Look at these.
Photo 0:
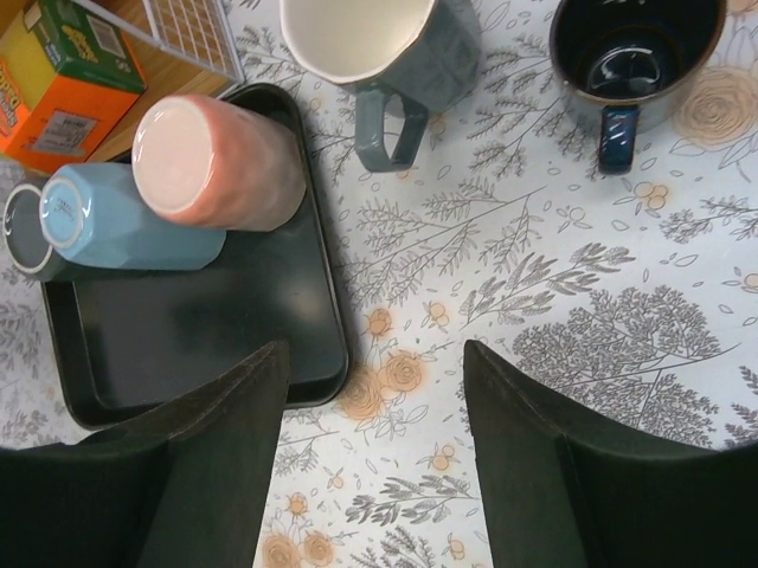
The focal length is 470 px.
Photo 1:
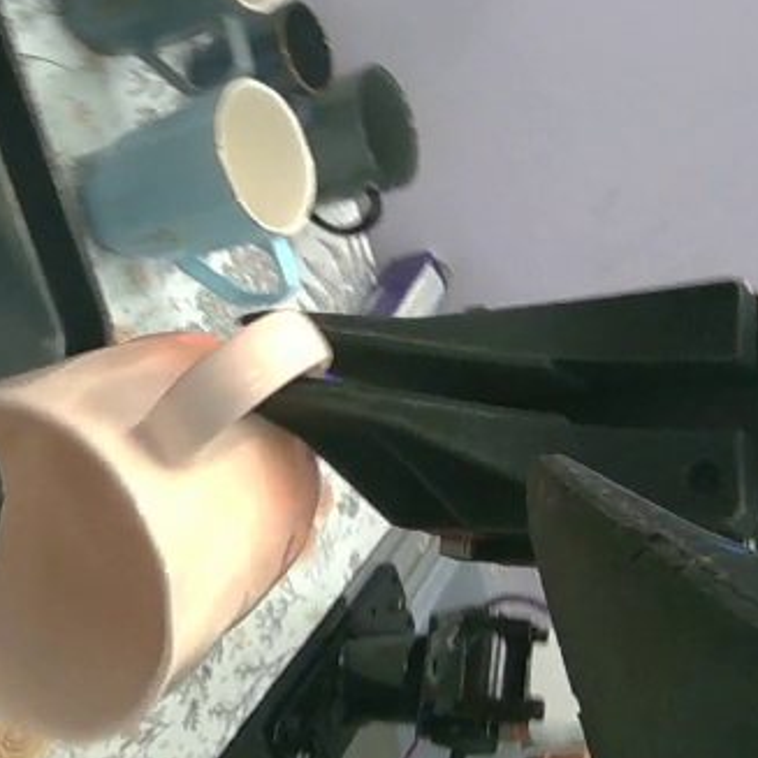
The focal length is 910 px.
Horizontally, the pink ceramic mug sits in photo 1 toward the left.
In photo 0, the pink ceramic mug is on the left.
